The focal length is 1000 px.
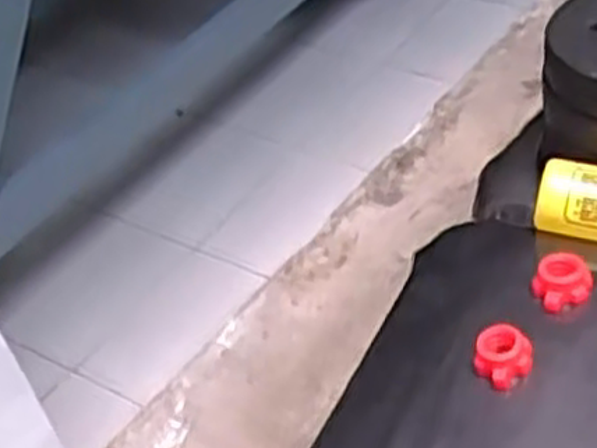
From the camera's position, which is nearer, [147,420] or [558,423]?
[558,423]

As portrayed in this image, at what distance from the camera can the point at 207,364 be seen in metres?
1.539

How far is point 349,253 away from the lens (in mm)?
1705

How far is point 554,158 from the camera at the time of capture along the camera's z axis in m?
0.809

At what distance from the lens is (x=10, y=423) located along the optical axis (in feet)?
4.026

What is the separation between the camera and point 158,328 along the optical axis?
199.3 centimetres

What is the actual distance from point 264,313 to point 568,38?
87.7cm

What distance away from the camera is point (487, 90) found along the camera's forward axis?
6.475 feet

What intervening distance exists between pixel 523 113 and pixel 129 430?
977 millimetres

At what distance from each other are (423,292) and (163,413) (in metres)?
0.788

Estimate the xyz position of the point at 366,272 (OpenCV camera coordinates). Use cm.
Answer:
(11.5, 8.3, 168.0)

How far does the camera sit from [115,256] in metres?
2.054

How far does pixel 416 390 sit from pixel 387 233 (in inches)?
40.67

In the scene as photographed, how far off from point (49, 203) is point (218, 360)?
101.6 centimetres

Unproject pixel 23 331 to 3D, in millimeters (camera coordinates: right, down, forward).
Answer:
(-523, 205, 1915)

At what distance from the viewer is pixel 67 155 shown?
237.8cm

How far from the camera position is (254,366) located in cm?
151.0

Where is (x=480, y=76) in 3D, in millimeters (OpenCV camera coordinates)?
(363, -293, 1997)

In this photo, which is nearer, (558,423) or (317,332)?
(558,423)

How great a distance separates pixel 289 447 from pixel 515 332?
0.761m
